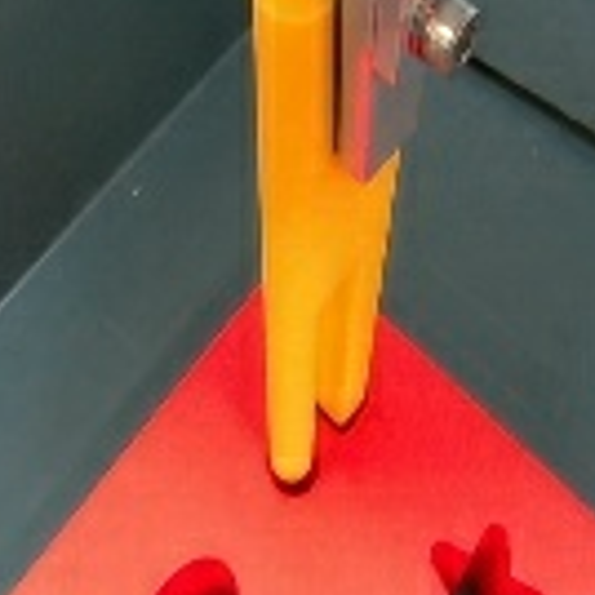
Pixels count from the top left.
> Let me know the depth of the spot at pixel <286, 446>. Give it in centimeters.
21.5cm from the camera.
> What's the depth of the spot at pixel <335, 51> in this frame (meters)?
Around 0.125m.
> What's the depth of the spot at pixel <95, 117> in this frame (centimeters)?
Estimated at 33.7cm.
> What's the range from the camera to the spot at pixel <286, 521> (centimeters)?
It's 23.3cm away.
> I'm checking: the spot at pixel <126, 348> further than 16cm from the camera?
yes
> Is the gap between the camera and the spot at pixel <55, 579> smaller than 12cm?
no
